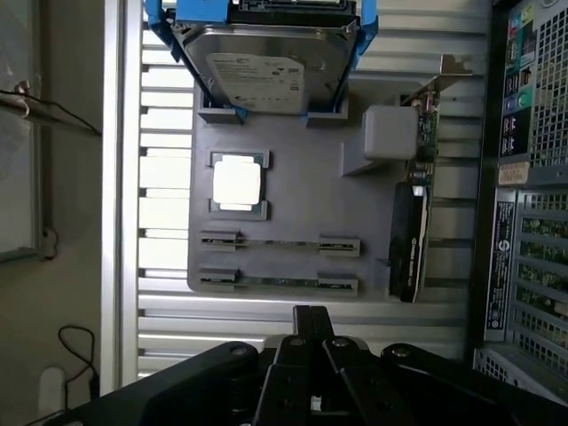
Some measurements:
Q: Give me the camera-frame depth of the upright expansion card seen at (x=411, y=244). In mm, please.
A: 257
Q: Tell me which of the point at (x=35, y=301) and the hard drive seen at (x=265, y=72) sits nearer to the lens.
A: hard drive seen at (x=265, y=72)
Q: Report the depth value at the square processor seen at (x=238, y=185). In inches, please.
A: 12.6
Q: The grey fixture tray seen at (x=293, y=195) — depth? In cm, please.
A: 33.2
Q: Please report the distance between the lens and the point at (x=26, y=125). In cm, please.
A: 106.0
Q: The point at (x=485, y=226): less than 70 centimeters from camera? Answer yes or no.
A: Yes.
